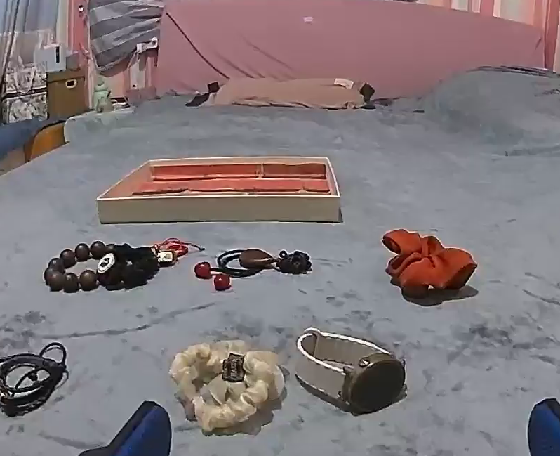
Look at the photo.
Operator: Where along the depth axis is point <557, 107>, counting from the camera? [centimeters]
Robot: Around 141.8 cm.
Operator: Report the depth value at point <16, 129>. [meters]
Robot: 1.858 m from the camera.
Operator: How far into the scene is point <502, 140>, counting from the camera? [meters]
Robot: It's 1.043 m away.
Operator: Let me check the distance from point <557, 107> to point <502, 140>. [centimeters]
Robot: Roughly 66.4 cm.
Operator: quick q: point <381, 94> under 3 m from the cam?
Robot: yes
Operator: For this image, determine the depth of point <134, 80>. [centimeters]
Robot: Close to 230.2 cm.
